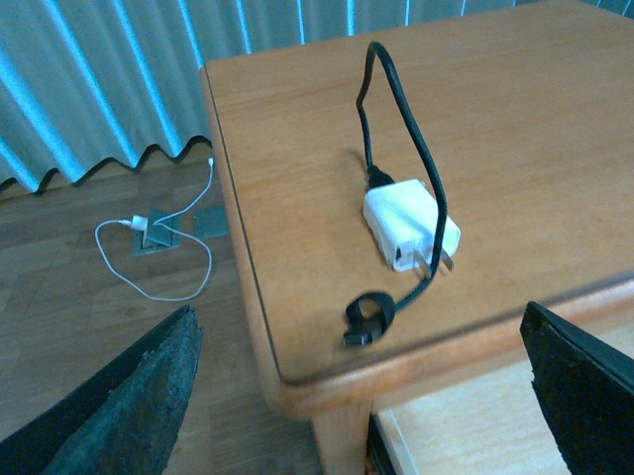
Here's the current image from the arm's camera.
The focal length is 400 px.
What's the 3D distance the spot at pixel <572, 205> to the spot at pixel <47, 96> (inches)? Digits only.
47.0

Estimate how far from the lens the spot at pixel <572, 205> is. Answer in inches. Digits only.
9.9

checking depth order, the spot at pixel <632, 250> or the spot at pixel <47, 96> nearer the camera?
spot at pixel <632, 250>

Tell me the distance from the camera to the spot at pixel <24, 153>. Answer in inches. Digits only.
42.0

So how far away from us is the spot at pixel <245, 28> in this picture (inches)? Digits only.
40.4

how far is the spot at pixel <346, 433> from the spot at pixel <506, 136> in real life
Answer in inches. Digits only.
10.1

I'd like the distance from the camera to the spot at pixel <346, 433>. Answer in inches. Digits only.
10.8

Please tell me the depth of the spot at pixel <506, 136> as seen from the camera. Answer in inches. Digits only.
12.2

